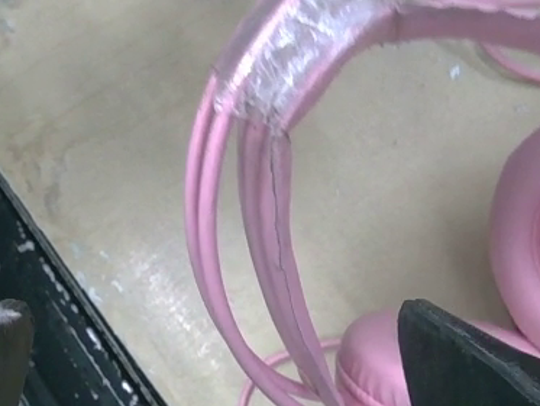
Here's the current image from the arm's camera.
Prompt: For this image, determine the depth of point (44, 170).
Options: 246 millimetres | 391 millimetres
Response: 391 millimetres

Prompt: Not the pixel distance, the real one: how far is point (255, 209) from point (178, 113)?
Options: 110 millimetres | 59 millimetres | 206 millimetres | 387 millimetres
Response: 206 millimetres

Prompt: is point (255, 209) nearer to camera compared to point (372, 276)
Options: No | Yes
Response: Yes

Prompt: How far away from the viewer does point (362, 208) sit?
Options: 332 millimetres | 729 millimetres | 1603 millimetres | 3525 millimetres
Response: 332 millimetres

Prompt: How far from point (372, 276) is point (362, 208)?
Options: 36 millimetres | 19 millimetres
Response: 36 millimetres

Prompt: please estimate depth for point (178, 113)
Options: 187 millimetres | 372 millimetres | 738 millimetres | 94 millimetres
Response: 372 millimetres

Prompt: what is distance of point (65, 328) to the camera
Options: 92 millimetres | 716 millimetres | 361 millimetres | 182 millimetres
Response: 361 millimetres

